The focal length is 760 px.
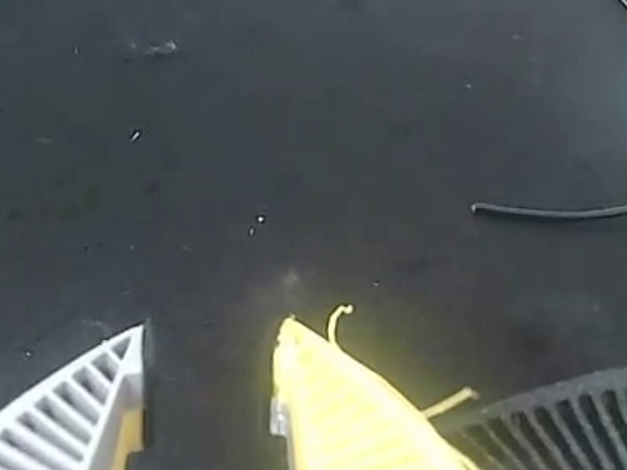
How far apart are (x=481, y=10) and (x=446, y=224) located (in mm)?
134

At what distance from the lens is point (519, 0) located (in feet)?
1.227

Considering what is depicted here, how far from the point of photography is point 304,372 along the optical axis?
0.335ft

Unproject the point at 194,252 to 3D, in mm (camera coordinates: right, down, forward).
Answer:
(-41, 6, 257)

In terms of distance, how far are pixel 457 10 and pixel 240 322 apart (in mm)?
200

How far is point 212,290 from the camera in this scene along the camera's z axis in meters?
0.249

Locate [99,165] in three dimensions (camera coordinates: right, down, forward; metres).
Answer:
(-0.079, -0.026, 0.274)

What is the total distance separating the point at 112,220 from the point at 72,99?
6.5 centimetres

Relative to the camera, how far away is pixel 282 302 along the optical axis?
0.251m

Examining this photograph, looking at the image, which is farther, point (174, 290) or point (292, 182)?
point (292, 182)

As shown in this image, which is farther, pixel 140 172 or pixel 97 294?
pixel 140 172

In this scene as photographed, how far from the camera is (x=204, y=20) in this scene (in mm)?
335

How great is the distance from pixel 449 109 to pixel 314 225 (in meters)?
0.088

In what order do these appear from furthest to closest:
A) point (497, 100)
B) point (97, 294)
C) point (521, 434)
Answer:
point (497, 100), point (97, 294), point (521, 434)

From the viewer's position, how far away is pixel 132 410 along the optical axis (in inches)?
4.15

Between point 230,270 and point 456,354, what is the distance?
3.03 inches

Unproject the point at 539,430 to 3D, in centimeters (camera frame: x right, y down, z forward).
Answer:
(3.5, 3.0, 12.5)

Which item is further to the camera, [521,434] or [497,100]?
[497,100]

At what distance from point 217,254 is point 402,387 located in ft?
0.244

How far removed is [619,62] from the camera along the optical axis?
35.4 cm

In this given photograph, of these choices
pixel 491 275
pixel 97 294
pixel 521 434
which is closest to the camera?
pixel 521 434

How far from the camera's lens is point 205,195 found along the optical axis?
0.273 metres

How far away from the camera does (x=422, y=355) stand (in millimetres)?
247
